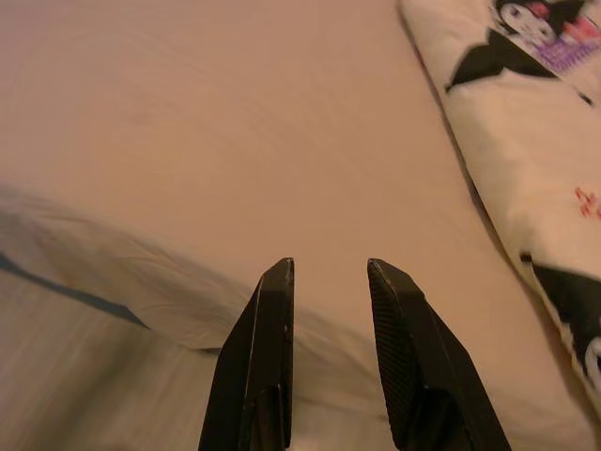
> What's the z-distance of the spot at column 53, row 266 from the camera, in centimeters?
That's 52.4 cm.
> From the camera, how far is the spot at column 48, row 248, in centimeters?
Approximately 49.2 cm.
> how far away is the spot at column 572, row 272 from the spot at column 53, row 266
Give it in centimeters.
65.2 cm or so.
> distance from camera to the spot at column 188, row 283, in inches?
That's 17.8 in.
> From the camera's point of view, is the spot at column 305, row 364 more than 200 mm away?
yes
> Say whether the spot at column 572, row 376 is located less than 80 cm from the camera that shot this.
yes
